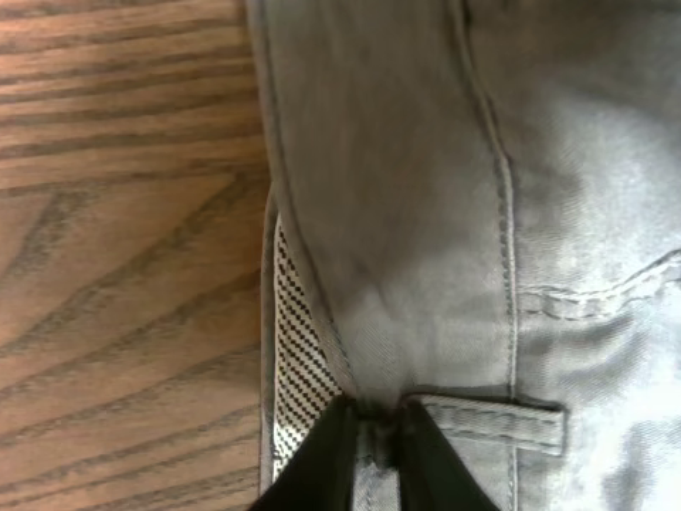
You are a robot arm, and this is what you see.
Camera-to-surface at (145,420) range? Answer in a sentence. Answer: From the viewpoint of this photo, the surface at (145,420) is 10.5 centimetres away.
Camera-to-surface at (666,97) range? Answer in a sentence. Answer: From the viewpoint of this photo, the surface at (666,97) is 7.4 centimetres away.
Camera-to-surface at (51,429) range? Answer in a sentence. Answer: From the viewpoint of this photo, the surface at (51,429) is 10.6 centimetres away.
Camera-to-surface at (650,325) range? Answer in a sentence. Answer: From the viewpoint of this photo, the surface at (650,325) is 8.7 centimetres away.
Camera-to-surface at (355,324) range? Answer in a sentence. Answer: From the viewpoint of this photo, the surface at (355,324) is 9.3 centimetres away.
